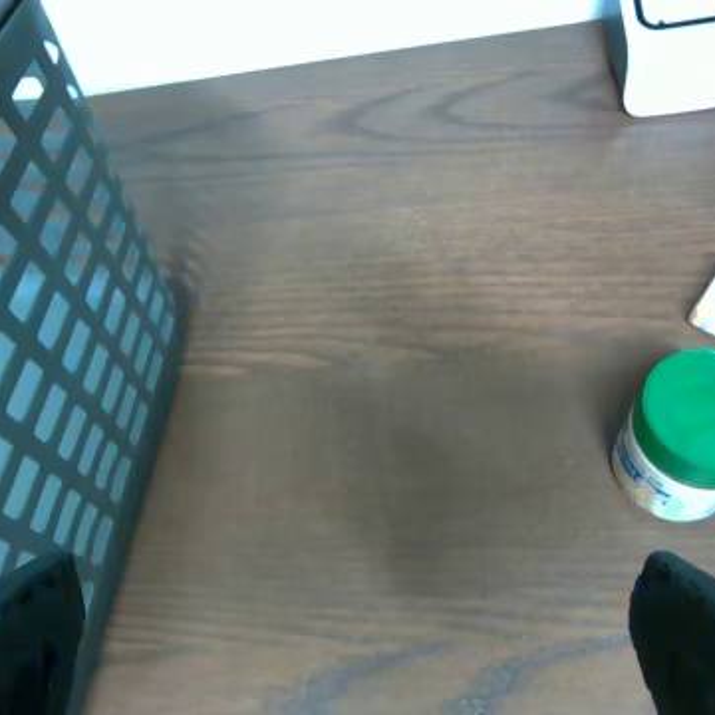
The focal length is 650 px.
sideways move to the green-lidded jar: 6.5 inches right
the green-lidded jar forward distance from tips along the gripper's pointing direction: 7.3 inches
